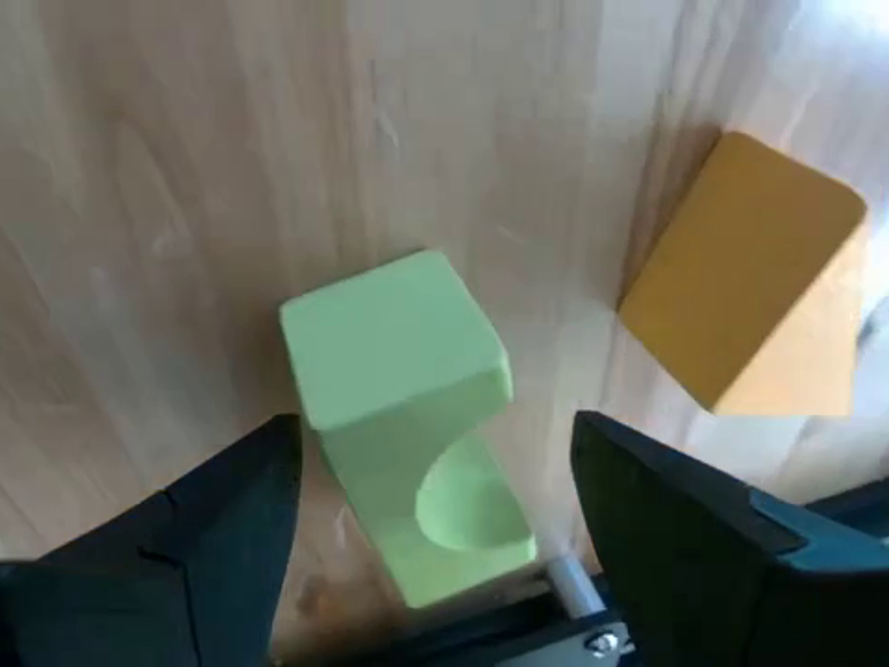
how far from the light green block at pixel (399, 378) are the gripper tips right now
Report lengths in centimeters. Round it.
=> 3
